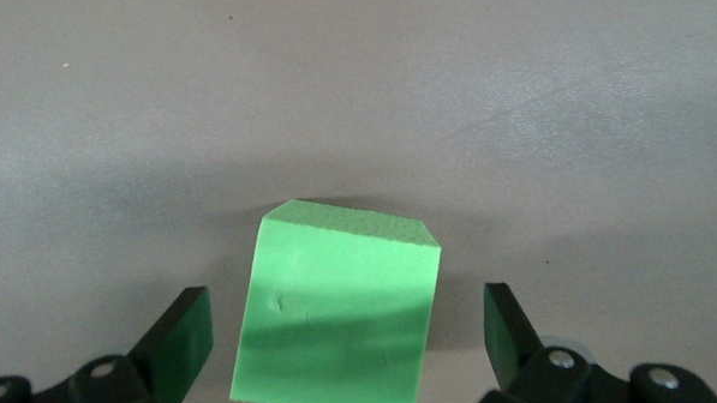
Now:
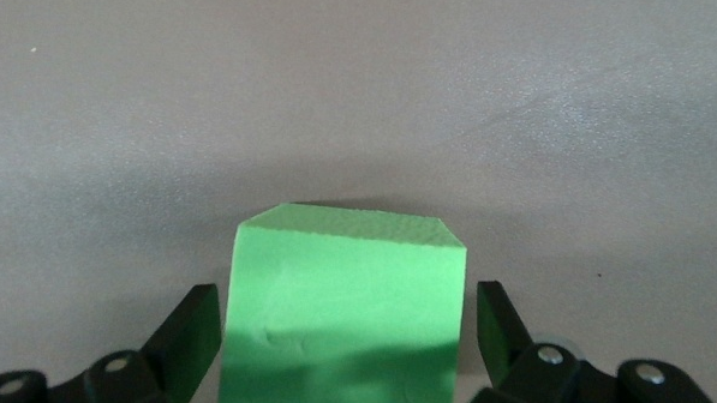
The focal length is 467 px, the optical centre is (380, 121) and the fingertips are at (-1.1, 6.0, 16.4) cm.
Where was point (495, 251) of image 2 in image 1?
[461, 241]
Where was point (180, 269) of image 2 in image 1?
[194, 255]
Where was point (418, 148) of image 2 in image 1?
[398, 154]
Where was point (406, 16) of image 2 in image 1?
[389, 41]
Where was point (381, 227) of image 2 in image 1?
[373, 225]
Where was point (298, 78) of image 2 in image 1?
[296, 93]
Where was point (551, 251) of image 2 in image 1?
[508, 241]
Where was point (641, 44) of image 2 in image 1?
[587, 69]
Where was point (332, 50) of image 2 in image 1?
[325, 69]
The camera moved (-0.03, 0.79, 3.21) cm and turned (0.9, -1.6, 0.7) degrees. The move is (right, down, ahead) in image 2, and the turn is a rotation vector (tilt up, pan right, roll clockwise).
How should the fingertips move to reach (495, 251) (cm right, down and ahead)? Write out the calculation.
Same point in image 1: (461, 241)
Lens distortion: small
Corrected for the turn = (461, 241) rotated by (-0.9, 1.6, -0.7) degrees = (476, 248)
Disparity in x = 476 - 495 = -19 px
Pixels from centre = 476 - 380 = 96 px
Depth = (focal length * move right - pixels from centre * move ahead) / disparity = (467 * (-0.03) - 96 * 3.21) / (-19) = (-14.01 - 308.16) / (-19) = -322.17 / (-19) = 17.0 cm
Right of the camera = (x - centre x) * depth / focal length = (495 - 380) * 17.0 / 467 = 4.2 cm
Down from the camera = (y - centre y) * depth / focal length = (251 - 121) * 17.0 / 467 = 4.7 cm
Offset = (right, down, depth) - fingertips = (4.2, 4.7, 17.0) - (-1.1, 6.0, 16.4) = (5.3, -1.3, 0.6) cm
Between the fingers? no
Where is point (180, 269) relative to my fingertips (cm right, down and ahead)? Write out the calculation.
Same point in image 1: (194, 255)
Lens distortion: small
Corrected for the turn = (194, 255) rotated by (-0.9, 1.6, -0.7) degrees = (210, 264)
Disparity in x = 210 - 180 = 30 px
Pixels from centre = 210 - 380 = -170 px
Depth = (focal length * move right - pixels from centre * move ahead) / disparity = (467 * (-0.03) - (-170) * 3.21) / 30 = (-14.01 - (-545.7)) / 30 = 531.69 / 30 = 17.7 cm
Right of the camera = (x - centre x) * depth / focal length = (180 - 380) * 17.7 / 467 = -7.6 cm
Down from the camera = (y - centre y) * depth / focal length = (269 - 121) * 17.7 / 467 = 5.6 cm
Offset = (right, down, depth) - fingertips = (-7.6, 5.6, 17.7) - (-1.1, 6.0, 16.4) = (-6.5, -0.4, 1.3) cm
Between the fingers? no
